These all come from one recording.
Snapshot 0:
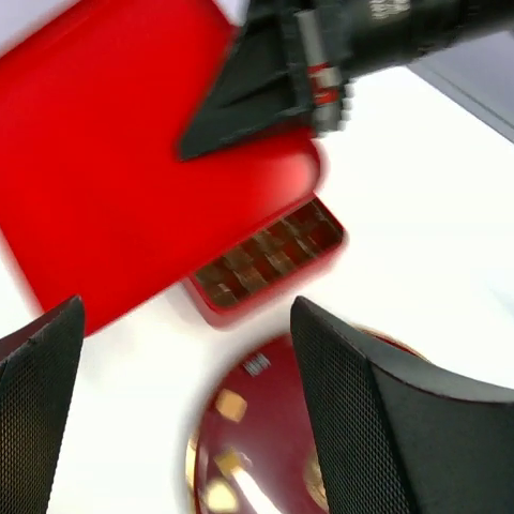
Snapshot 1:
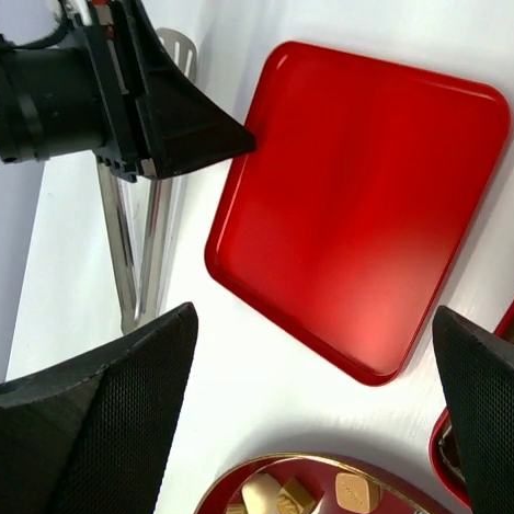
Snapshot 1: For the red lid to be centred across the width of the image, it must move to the left.
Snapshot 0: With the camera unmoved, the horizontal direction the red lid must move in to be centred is right.
